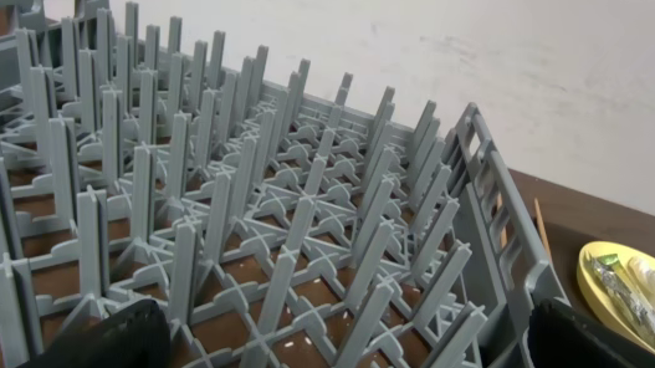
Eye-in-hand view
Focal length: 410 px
3D dist the grey dish rack near <254, 241> to pixel <86, 83> (millimetres): 206
the grey dish rack near <254, 241> depth (from camera) (millimetres): 315
closer one (pixel <71, 93>, pixel <469, 292>): pixel <469, 292>
pixel <586, 168> z-depth (millimetres): 602
camera range to pixel <476, 320> (millimetres): 212
